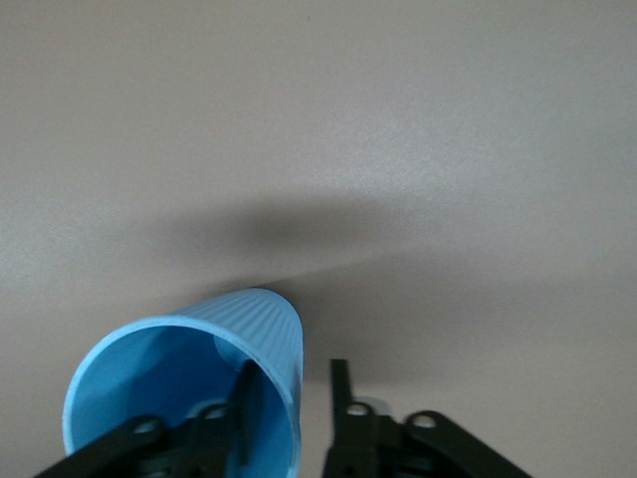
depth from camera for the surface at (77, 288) 9.9 inches
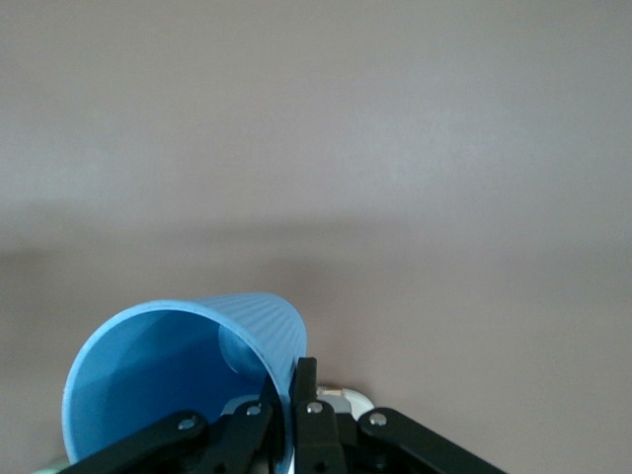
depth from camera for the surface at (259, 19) 19.7 inches
